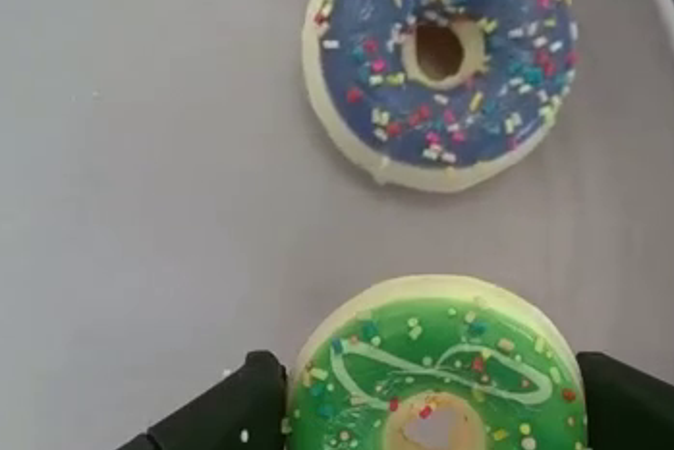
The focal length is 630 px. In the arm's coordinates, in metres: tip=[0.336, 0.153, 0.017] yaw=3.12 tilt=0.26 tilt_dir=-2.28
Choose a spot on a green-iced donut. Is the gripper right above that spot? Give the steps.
Green-iced donut: at (433, 437)
Going straight down, the gripper lands at: (430, 373)
Offset right in the picture: about -0.006 m
Offset up in the picture: about -0.002 m
Picture right, in the arm's axes = (cos(yaw), sin(yaw)) = (cos(3.12), sin(3.12)) = (-1.000, 0.022)
Picture up, in the arm's axes = (-sin(yaw), cos(yaw)) = (-0.022, -1.000)
Move = offset right * picture right + offset up * picture up = -0.006 * (-1.000, 0.022) + (-0.002) * (-0.022, -1.000) = (0.006, 0.002) m
New position = tip + move = (0.336, 0.153) + (0.006, 0.002) = (0.342, 0.155) m
Distance to move = sqrt(0.006^2 + 0.002^2) = 0.006 m
Lined up (within 0.02 m)? 0.006 < 0.02, so yes
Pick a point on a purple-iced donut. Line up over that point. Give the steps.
Purple-iced donut: at (443, 49)
Going straight down, the gripper lands at: (430, 373)
Offset right in the picture: about 0.003 m
Offset up in the picture: about 0.055 m
Picture right, in the arm's axes = (cos(yaw), sin(yaw)) = (cos(3.12), sin(3.12)) = (-1.000, 0.022)
Picture up, in the arm's axes = (-sin(yaw), cos(yaw)) = (-0.022, -1.000)
Move = offset right * picture right + offset up * picture up = 0.003 * (-1.000, 0.022) + 0.055 * (-0.022, -1.000) = (-0.004, -0.055) m
New position = tip + move = (0.336, 0.153) + (-0.004, -0.055) = (0.332, 0.098) m
Distance to move = sqrt((-0.004)^2 + (-0.055)^2) = 0.055 m
Already lined up (within 0.02 m)? 0.055 >= 0.02, so no
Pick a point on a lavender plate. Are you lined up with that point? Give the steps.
Lavender plate: at (6, 170)
Going straight down, the gripper lands at: (430, 373)
Offset right in the picture: about -0.072 m
Offset up in the picture: about 0.034 m
Picture right, in the arm's axes = (cos(yaw), sin(yaw)) = (cos(3.12), sin(3.12)) = (-1.000, 0.022)
Picture up, in the arm's axes = (-sin(yaw), cos(yaw)) = (-0.022, -1.000)
Move = offset right * picture right + offset up * picture up = -0.072 * (-1.000, 0.022) + 0.034 * (-0.022, -1.000) = (0.071, -0.036) m
New position = tip + move = (0.336, 0.153) + (0.071, -0.036) = (0.407, 0.117) m
Distance to move = sqrt(0.071^2 + (-0.036)^2) = 0.080 m
Lined up (within 0.02 m)? 0.080 >= 0.02, so no
